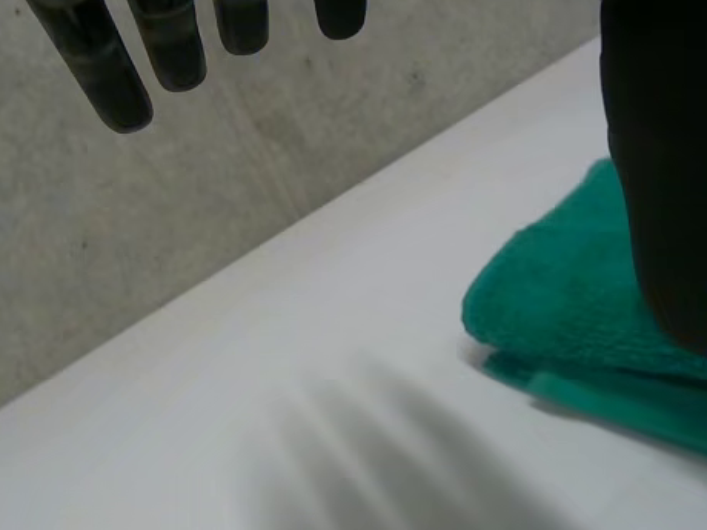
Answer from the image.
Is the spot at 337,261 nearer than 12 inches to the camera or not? No
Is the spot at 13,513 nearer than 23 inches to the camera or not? Yes
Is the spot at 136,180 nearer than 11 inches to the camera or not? No
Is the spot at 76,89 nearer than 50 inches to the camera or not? Yes
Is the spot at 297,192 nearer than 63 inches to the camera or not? Yes
